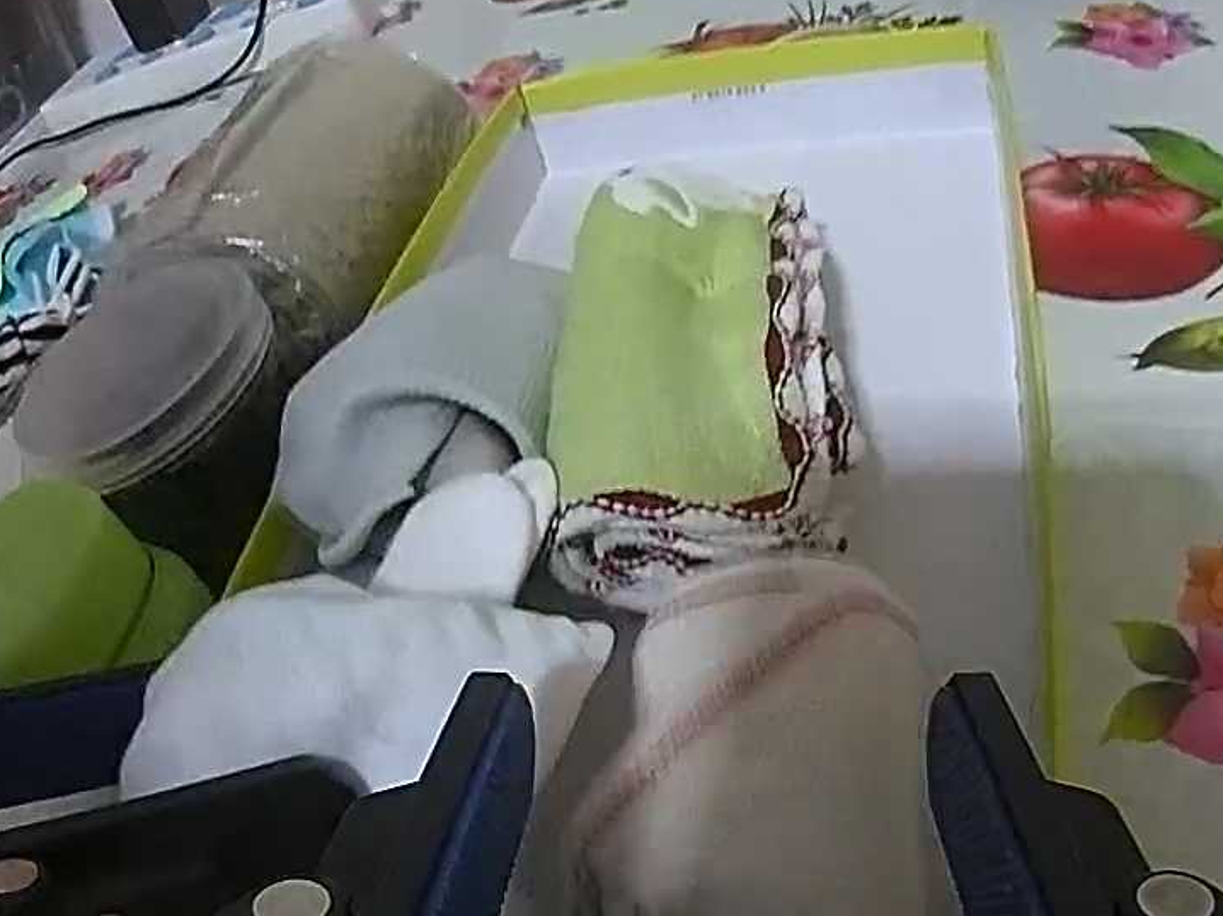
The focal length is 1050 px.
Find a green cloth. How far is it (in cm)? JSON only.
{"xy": [656, 406], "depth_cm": 18.7}
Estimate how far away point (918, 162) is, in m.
0.293
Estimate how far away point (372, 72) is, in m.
0.296
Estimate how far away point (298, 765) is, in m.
0.123
